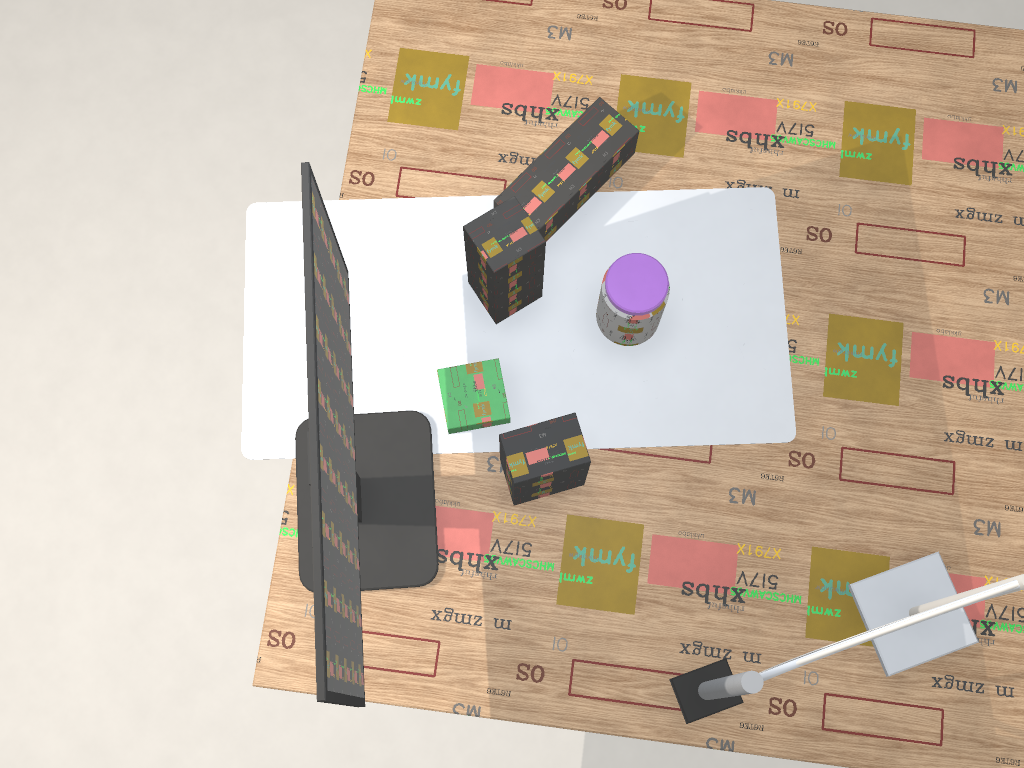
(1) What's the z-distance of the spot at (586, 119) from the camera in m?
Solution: 1.67 meters
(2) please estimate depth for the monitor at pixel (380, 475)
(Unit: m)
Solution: 1.62 meters
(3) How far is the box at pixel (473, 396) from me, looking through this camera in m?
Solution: 1.62 meters
